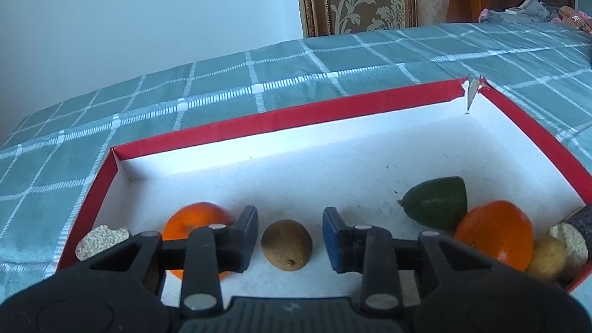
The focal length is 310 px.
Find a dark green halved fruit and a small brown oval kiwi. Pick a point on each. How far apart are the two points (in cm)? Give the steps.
Dark green halved fruit: pixel (437, 204), depth: about 15.4 cm
Small brown oval kiwi: pixel (286, 244), depth: about 14.5 cm
Gap across the image: about 8.4 cm
Depth gap = 15.4 - 14.5 = 0.9 cm
Straight-line distance = sqrt(gap across the image^2 + depth gap^2) = sqrt(8.4^2 + 0.9^2) = 8.4 cm
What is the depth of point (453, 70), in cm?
35.3
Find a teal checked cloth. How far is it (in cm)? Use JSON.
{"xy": [218, 91], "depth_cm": 37.6}
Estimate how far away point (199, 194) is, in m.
0.214
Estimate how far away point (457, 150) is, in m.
0.217
